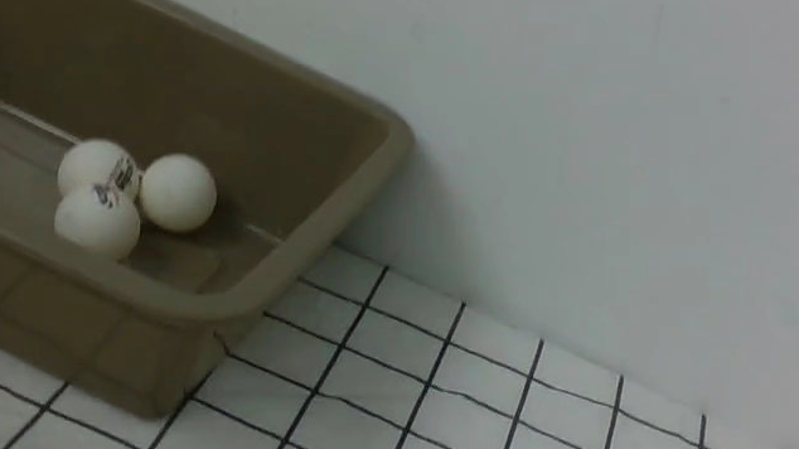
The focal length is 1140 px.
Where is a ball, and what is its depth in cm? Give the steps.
Pixel: (177, 182)
Edges: (178, 154), (178, 231)
Size in the image = 231 - 154 = 77 px
Physical size ≈ 3.8 cm
Depth = focal length × physical size / size in the image = 1140 × 3.8 / 77 = 56.3 cm
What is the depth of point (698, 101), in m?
0.534
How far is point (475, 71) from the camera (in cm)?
56.6
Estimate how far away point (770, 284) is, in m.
0.565
